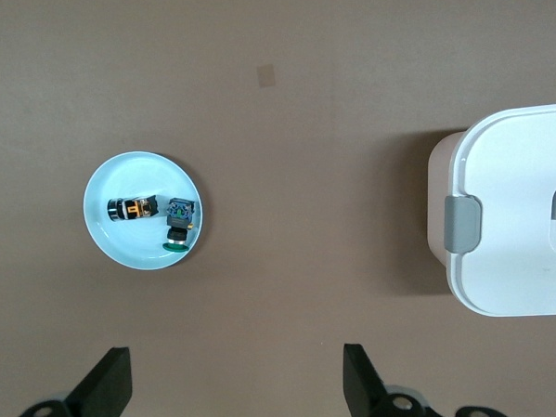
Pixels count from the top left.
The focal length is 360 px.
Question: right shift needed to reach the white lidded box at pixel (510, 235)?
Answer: yes

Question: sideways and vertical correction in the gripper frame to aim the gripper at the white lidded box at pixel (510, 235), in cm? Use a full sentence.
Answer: To line the gripper up with the white lidded box at pixel (510, 235) in its own frame, it should move 28 centimetres to the right and 2 centimetres up.

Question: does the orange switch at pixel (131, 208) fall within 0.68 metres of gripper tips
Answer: yes

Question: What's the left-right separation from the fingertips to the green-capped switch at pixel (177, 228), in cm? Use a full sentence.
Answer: Measured sideways from the fingers, the position of the green-capped switch at pixel (177, 228) is 12 centimetres to the left.

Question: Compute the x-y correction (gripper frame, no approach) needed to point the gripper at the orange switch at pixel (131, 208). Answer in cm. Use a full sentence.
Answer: The in-plane displacement from the gripper axis to the orange switch at pixel (131, 208) amounts to 18 centimetres to the left and 4 centimetres up.

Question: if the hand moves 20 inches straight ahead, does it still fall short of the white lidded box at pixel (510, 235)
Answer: no

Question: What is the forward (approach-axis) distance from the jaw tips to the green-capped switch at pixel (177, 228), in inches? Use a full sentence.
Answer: The axial distance from the jaws to the green-capped switch at pixel (177, 228) is 15 inches.

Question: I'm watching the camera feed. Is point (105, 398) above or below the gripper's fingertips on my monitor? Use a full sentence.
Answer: In the 2D image, point (105, 398) is below the gripper's fingertips.

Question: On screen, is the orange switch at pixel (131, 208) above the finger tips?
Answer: Yes.

